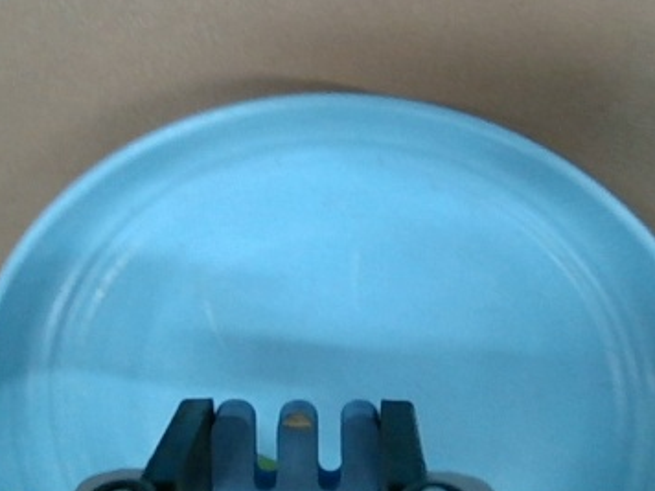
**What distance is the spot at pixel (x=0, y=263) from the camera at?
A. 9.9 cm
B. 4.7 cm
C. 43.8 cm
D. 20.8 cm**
D

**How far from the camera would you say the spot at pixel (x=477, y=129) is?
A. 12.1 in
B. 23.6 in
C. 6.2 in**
C

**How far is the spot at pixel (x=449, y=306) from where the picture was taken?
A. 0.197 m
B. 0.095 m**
A

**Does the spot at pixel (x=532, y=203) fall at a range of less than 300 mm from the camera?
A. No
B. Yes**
B

